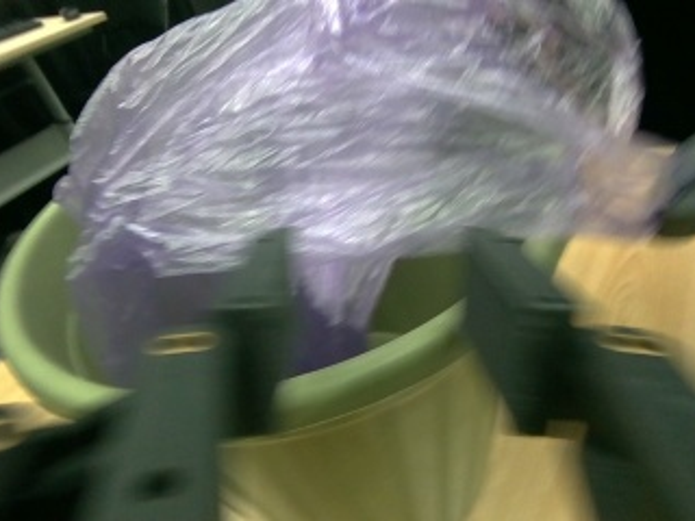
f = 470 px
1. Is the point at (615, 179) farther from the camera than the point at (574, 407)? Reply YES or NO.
YES.
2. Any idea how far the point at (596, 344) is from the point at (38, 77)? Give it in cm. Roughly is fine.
212 cm.
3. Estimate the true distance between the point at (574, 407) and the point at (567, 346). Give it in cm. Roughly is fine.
1 cm.
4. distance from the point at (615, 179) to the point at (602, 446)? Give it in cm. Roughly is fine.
12 cm.
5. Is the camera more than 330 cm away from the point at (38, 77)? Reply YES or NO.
NO.
